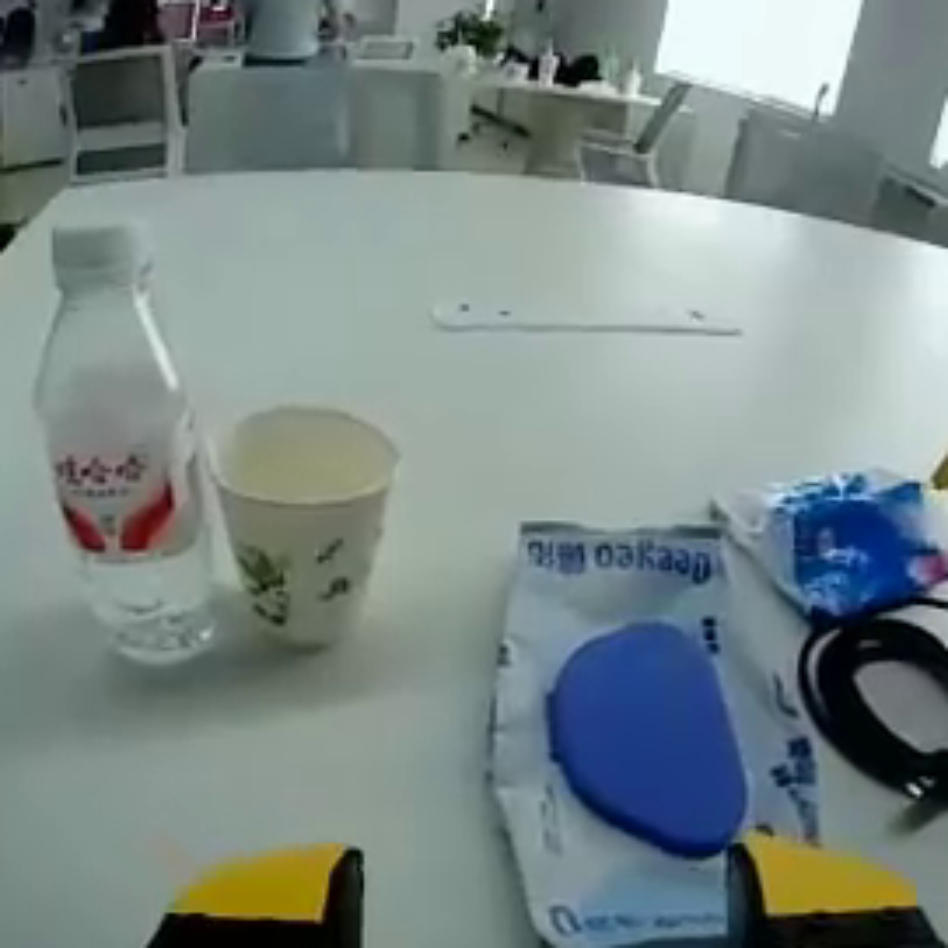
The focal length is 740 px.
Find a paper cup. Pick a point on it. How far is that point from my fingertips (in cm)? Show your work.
Where the fingertips would meet: pixel (532, 813), depth ≈ 12.4 cm
Paper cup: pixel (302, 474), depth ≈ 28.9 cm
Ahead = object depth − fingertip depth = 28.9 − 12.4 = 16.5 cm
Right of the fingertips ≈ -9.7 cm
Down from the fingertips ≈ -7.3 cm
Total distance = √(ahead² + right² + down²) = √(16.5² + (-9.7)² + (-7.3)²) = 20.5 cm
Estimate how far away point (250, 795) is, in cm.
23.5
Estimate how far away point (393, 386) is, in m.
0.477
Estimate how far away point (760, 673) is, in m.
0.321
